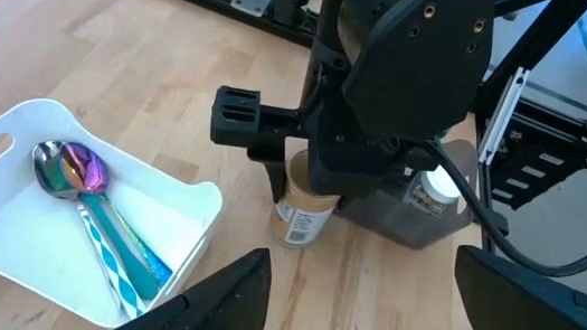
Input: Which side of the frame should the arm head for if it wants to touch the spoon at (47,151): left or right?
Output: left
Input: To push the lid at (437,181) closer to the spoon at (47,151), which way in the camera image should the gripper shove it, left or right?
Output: left
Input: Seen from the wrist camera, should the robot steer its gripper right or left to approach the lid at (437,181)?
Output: right
